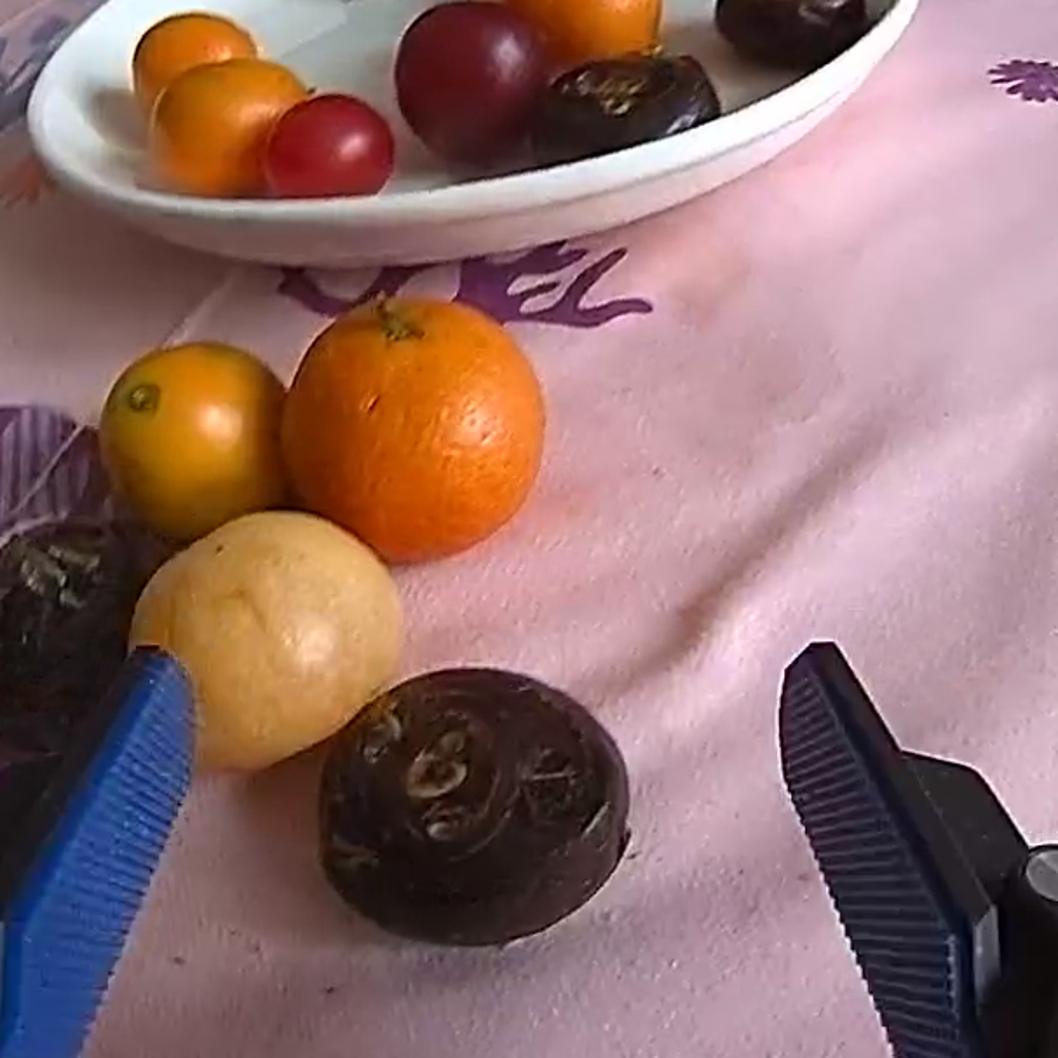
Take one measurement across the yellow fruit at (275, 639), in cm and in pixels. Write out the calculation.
Real size ≈ 3.2 cm
Opposite edges: (215, 531), (329, 735)
Apparent size = √((329 − 215)² + (735 − 531)²) = 234 px
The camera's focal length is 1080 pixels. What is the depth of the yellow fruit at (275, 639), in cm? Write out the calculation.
Distance = focal length × real size ÷ apparent size = 1080 × 3.2 ÷ 234 = 14.8 cm
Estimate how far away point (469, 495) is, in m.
0.169
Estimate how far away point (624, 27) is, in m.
0.260
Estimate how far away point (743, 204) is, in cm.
24.2
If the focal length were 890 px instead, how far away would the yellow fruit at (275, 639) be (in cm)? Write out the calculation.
Distance = focal length × real size ÷ apparent size = 890 × 3.2 ÷ 234 = 12.2 cm
